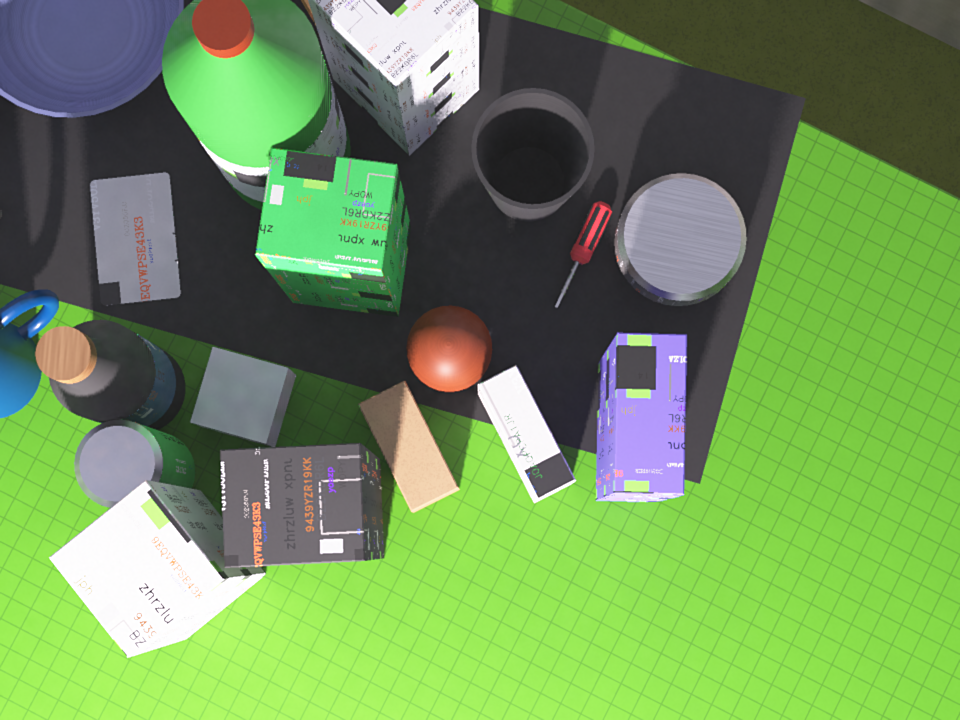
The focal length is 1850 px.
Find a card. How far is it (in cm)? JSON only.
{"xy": [135, 239], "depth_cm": 124.7}
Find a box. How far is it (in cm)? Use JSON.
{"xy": [154, 566], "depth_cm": 102.4}
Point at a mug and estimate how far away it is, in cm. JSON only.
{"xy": [22, 349], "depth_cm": 119.2}
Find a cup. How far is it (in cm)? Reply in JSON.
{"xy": [532, 152], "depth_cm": 124.9}
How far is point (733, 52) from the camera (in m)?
1.908
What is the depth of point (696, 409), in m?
1.236
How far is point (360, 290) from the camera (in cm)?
113.1
